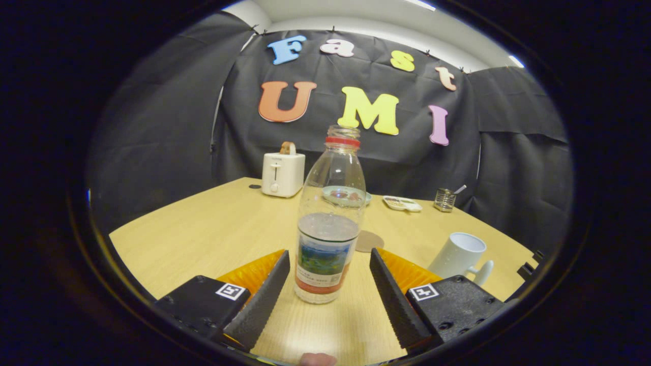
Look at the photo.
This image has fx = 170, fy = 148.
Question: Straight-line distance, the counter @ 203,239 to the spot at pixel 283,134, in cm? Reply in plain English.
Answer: The estimated distance from the spot at pixel 283,134 to the counter @ 203,239 is 69.2 cm.

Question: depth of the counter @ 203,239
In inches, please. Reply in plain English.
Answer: The counter @ 203,239 has a depth from the camera of 9.6 in.

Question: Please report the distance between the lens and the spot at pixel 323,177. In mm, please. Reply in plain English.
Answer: The z-distance from the camera to the spot at pixel 323,177 is 133 mm.

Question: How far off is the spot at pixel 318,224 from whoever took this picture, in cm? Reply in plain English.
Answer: The camera sees the spot at pixel 318,224 at a depth of 13.2 cm.

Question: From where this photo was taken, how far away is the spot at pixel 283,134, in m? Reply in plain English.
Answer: The z-distance from the camera to the spot at pixel 283,134 is 0.785 m.

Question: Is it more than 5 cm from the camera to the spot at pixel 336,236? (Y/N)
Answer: Y.

